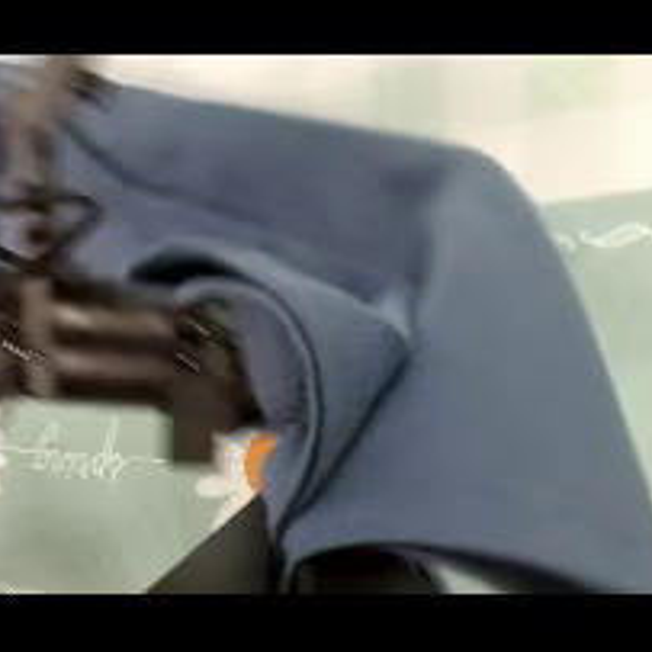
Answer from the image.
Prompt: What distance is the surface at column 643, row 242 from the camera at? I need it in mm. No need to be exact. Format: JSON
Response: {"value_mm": 342}

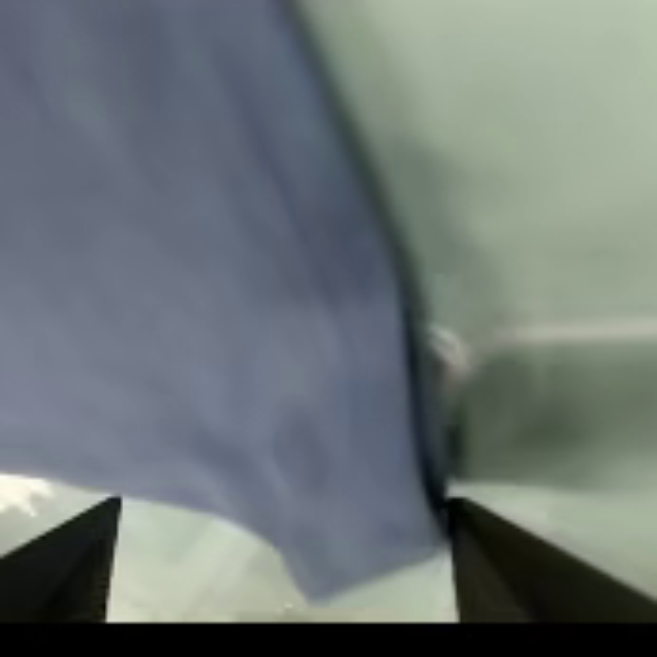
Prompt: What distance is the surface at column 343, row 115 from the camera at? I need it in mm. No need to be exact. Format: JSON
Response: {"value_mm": 143}

